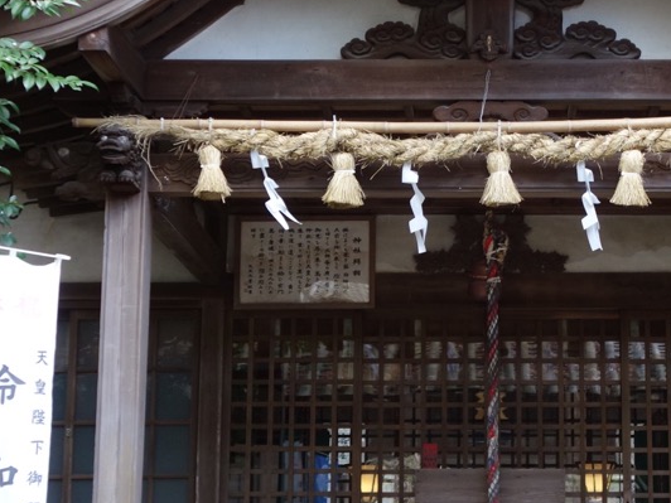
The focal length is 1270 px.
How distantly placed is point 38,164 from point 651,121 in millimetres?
3902

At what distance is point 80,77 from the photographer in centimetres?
798

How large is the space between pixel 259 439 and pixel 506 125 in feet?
12.1

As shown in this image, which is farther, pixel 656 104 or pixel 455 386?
pixel 455 386

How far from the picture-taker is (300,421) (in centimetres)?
1011

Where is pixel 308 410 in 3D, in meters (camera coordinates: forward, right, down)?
(10.10, -0.21, 1.25)

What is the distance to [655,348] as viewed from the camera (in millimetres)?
9874

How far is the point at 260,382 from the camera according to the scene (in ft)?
33.5

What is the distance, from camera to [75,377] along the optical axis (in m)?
10.3

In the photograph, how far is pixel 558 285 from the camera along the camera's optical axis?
9.91 metres

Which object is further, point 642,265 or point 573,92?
point 642,265

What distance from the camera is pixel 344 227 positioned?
9783mm

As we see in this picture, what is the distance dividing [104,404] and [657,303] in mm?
4482

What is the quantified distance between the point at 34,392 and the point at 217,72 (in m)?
2.67

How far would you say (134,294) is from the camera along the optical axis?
7.79 metres

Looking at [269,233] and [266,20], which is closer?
[266,20]

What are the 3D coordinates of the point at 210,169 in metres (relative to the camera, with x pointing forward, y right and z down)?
(7.74, -0.74, -0.49)

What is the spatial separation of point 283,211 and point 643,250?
11.4 feet

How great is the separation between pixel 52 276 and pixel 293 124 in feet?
6.23

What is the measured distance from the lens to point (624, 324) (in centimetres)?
987

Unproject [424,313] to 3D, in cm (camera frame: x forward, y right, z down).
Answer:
(1002, 70, 49)
